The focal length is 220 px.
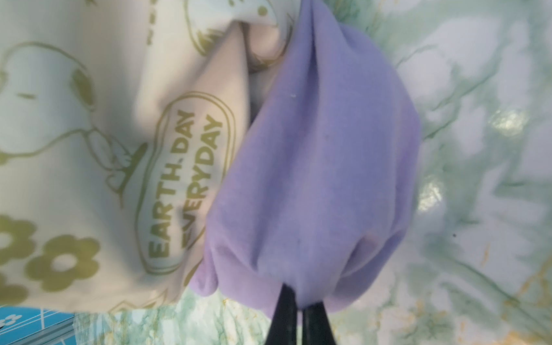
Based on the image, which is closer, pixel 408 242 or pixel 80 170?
pixel 80 170

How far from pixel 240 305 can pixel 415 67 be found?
199mm

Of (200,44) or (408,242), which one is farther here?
(408,242)

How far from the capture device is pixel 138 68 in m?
0.09

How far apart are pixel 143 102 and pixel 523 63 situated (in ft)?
0.47

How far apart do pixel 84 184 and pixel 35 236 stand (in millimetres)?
17

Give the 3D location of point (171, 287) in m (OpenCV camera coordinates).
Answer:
(-0.047, 0.049, 0.107)

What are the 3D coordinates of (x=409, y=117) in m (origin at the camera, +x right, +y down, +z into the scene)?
(0.060, -0.023, 0.092)

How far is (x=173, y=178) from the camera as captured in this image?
9.9cm

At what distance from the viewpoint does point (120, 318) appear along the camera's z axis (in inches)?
16.11

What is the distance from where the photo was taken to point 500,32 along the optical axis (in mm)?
73

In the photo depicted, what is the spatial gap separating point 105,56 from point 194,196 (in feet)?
0.19

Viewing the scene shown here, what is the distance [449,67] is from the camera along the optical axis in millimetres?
85

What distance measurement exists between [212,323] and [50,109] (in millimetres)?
212

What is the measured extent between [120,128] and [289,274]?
0.08 metres

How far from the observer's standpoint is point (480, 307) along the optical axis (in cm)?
8.7

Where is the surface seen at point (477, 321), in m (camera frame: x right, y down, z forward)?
(0.084, 0.059, 0.088)

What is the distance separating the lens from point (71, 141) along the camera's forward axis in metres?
0.07

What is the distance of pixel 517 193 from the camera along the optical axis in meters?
0.07

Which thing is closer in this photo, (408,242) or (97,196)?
(97,196)

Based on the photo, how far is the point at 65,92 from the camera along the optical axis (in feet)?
0.24
